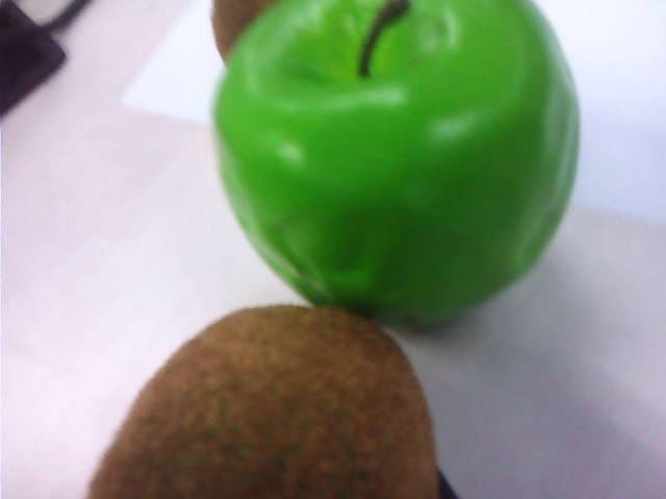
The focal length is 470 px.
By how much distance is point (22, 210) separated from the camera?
20.3 cm

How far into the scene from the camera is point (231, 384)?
7.0 centimetres

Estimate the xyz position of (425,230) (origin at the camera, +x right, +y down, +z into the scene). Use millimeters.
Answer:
(13, -3, 75)

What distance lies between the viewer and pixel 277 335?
0.079 metres

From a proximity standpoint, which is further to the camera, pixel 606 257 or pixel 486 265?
pixel 606 257

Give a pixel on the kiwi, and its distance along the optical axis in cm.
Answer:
(271,412), 6.8 cm

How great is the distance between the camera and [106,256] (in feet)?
0.583

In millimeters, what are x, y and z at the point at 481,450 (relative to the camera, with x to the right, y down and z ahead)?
(34, 49, 116)

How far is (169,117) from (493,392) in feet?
0.554

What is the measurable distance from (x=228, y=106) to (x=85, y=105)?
6.98 inches

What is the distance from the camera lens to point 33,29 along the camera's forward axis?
261 millimetres

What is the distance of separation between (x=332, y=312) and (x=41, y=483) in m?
0.120

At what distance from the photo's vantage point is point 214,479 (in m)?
0.062

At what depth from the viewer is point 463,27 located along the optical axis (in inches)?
3.02

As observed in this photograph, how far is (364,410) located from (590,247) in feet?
0.301

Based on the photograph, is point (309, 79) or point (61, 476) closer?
point (309, 79)

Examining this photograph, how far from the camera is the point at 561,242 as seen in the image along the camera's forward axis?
5.27 inches

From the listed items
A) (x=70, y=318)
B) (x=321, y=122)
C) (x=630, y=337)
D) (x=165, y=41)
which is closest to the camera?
(x=321, y=122)
